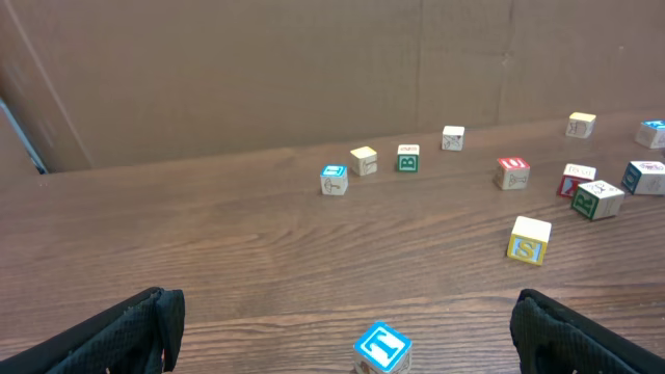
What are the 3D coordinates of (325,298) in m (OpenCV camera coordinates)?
(-0.007, 0.102, 0.310)

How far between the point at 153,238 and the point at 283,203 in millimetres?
168

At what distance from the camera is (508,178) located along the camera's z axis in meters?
0.424

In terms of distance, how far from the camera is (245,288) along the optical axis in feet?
1.088

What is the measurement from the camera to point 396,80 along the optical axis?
1.914 ft

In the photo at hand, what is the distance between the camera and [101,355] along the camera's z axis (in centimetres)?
6.8

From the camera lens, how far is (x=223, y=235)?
0.411 meters

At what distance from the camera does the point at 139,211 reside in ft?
1.586

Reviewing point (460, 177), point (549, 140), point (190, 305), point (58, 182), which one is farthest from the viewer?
point (58, 182)

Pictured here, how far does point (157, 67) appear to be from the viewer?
58.6cm

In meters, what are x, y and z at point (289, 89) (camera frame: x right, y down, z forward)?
(-0.079, -0.173, 0.597)

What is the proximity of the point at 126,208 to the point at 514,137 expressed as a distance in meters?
0.623

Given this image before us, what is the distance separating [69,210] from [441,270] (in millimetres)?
542

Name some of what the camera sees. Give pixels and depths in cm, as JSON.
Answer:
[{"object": "green-marked cube", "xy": [592, 199], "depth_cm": 35.8}, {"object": "red-marked cube", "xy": [575, 179], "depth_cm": 38.9}, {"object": "blue cube", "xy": [643, 178], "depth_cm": 38.4}]

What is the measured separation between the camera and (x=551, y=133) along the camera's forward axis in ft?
1.847

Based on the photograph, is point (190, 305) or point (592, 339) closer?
point (592, 339)

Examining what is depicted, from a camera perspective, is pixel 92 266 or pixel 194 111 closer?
pixel 92 266

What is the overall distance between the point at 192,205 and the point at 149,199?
0.271 feet
